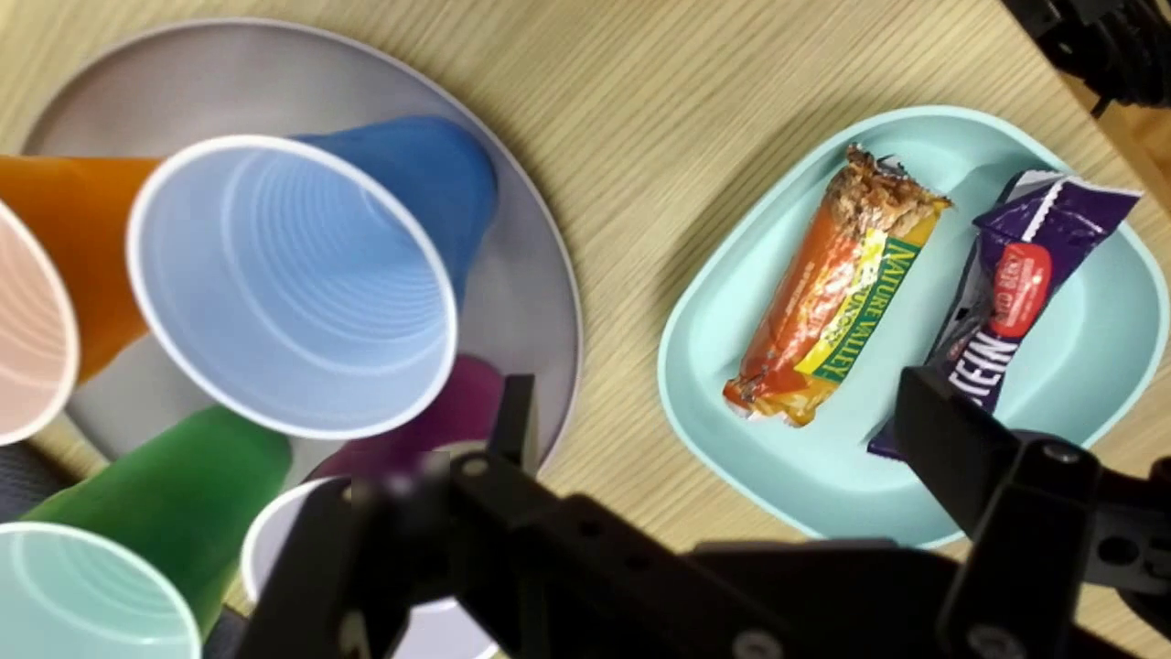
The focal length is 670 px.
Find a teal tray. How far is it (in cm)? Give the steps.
Position in the image: (787, 504)
Edges: (785, 522), (908, 108)
Apparent size = √((908 − 785)² + (522 − 108)²) = 432 px
True size ≈ 19.8 cm
Distance = focal length × true size ÷ apparent size = 670 × 19.8 ÷ 432 = 30.7 cm
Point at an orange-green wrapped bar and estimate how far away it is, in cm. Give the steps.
Position in the image: (838, 293)
Edges: (776, 416), (903, 167)
Apparent size = √((903 − 776)² + (416 − 167)²) = 280 px
True size ≈ 11.7 cm
Distance = focal length × true size ÷ apparent size = 670 × 11.7 ÷ 280 = 28.0 cm
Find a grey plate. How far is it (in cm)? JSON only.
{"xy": [539, 265], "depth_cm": 30.4}
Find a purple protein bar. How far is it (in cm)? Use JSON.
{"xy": [1051, 248], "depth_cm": 25.5}
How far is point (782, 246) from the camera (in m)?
0.30
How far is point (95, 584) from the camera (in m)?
0.27
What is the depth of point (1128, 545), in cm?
11.3
